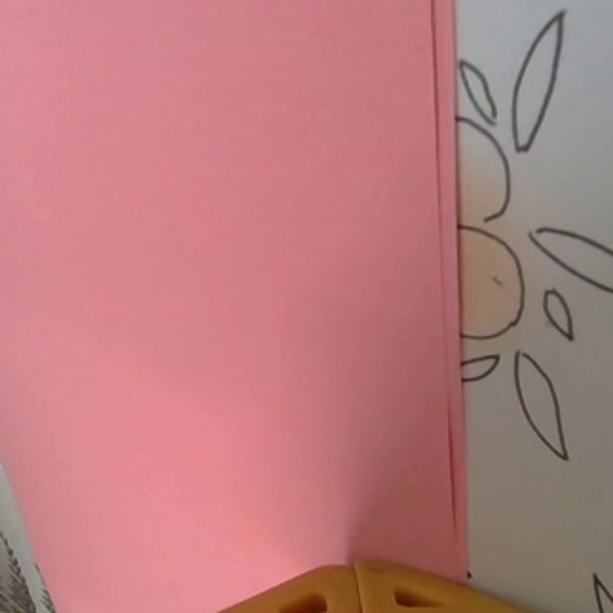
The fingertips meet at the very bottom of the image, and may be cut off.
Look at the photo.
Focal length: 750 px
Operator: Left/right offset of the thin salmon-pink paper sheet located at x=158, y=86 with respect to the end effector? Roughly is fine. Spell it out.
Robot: Left twenty-two millimetres.
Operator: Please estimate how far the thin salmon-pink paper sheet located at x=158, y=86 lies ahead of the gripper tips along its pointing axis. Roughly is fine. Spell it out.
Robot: Ten millimetres.
